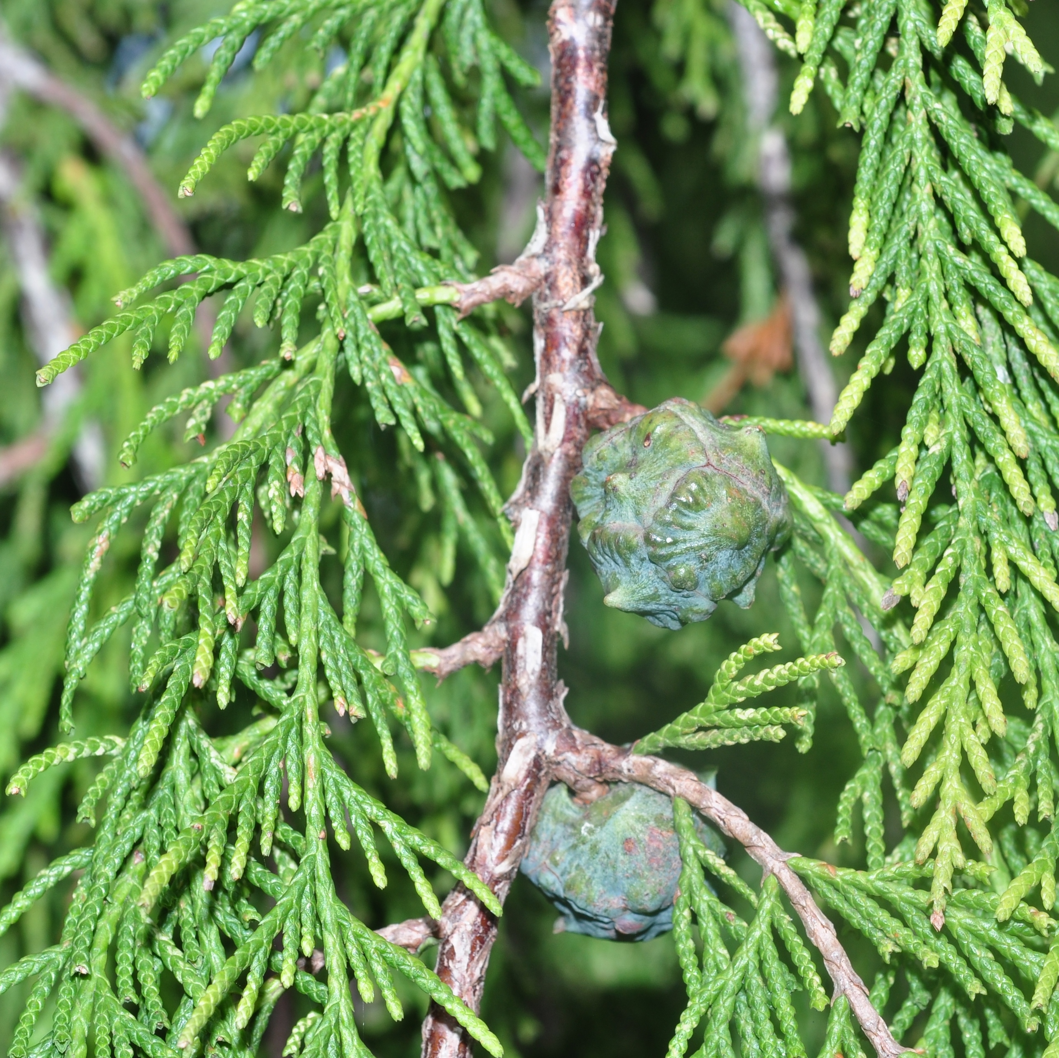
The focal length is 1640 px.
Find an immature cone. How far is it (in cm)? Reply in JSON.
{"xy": [678, 513], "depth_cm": 10.3}
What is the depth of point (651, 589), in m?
0.106
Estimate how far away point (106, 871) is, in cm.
10.3
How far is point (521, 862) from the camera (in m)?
0.110
